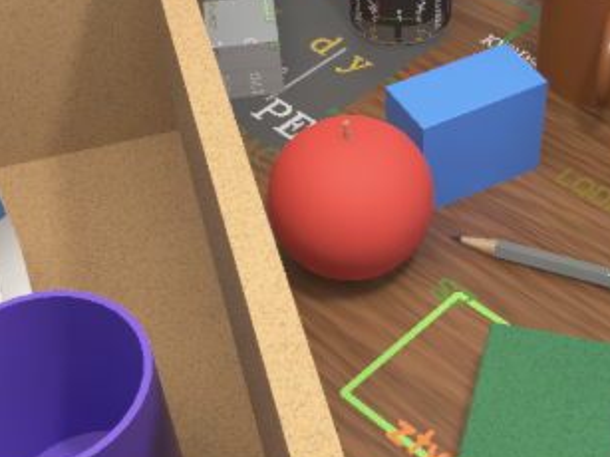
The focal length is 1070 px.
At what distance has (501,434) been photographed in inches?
17.47

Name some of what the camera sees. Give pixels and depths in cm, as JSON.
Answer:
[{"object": "sponge", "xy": [543, 452], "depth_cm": 43.6}]

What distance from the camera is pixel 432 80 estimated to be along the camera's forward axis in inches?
22.12

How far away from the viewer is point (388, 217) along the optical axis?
19.68 inches

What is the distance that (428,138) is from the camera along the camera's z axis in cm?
54.2
